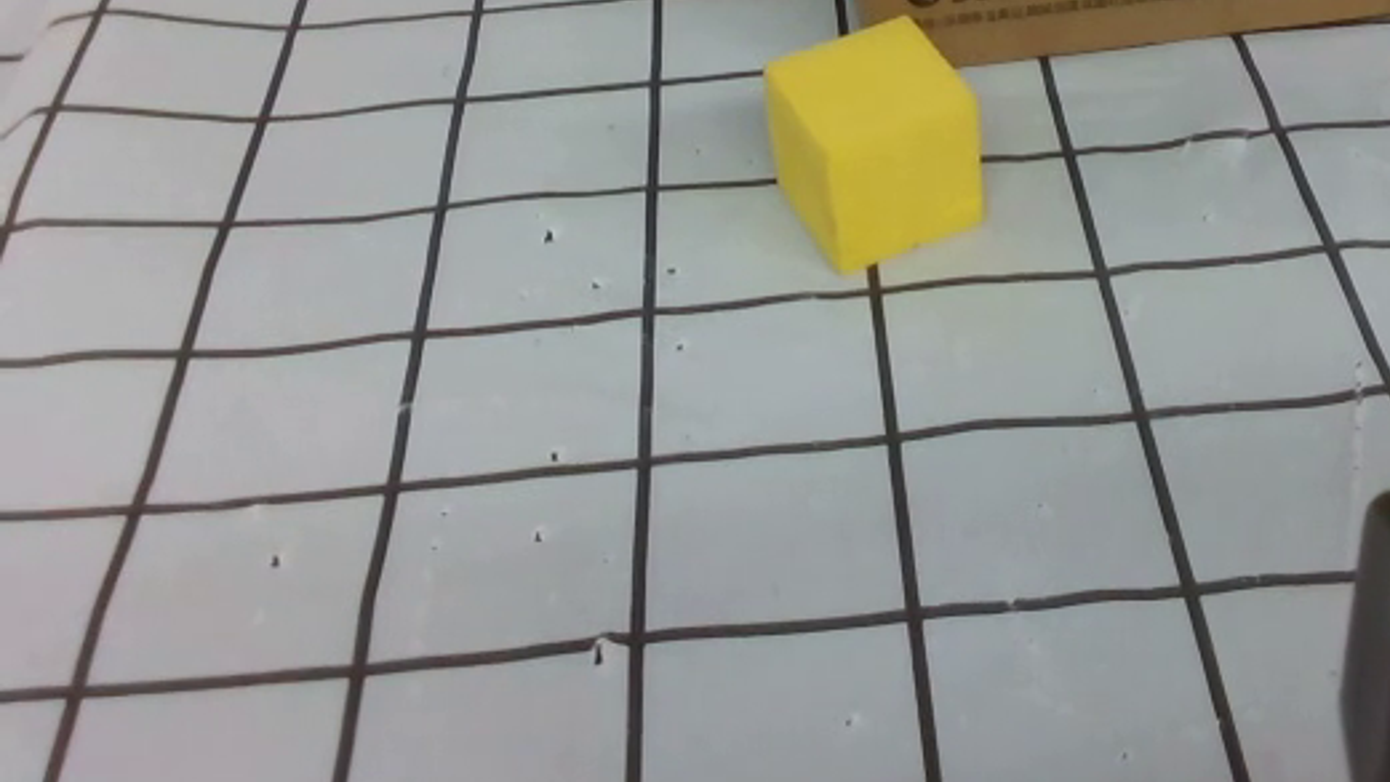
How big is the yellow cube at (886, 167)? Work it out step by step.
Actual size ≈ 4.9 cm
Edge pixels: (841, 39), (914, 245)
Size in pixels = √((914 - 841)² + (245 - 39)²) = 219 px
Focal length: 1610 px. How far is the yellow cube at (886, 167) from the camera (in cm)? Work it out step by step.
Depth = focal length × actual size / size in pixels = 1610 × 4.9 / 219 = 36.0 cm
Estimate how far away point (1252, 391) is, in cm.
32.1
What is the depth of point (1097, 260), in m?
0.353
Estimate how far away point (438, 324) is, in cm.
35.2
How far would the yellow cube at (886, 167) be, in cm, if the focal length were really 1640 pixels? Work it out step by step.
Depth = focal length × actual size / size in pixels = 1640 × 4.9 / 219 = 36.7 cm
